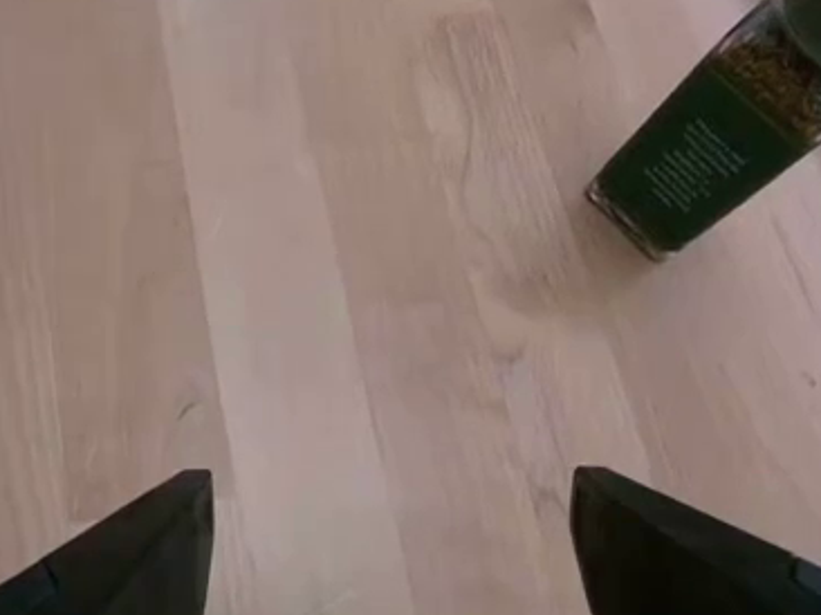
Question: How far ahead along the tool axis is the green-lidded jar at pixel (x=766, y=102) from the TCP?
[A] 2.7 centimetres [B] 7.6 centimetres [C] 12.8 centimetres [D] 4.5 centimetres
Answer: [C]

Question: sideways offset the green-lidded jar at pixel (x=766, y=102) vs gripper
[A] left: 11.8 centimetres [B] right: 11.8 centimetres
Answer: [B]

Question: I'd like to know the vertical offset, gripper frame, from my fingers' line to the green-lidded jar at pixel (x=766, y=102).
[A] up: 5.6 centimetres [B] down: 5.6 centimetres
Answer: [A]

